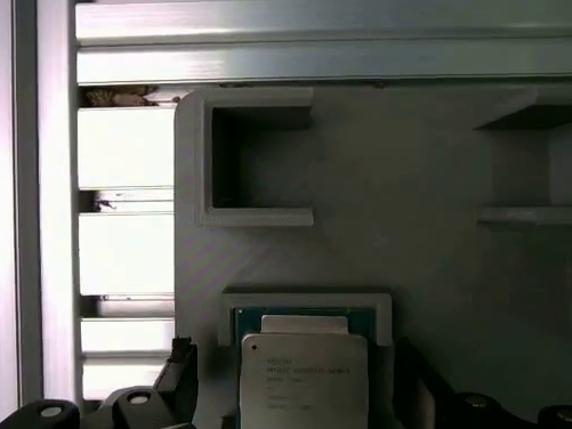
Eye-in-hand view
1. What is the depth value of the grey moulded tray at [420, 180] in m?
~0.164 metres
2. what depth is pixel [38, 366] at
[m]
~0.172 metres
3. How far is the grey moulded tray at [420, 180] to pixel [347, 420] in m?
~0.085 metres
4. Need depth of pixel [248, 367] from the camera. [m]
~0.149 metres
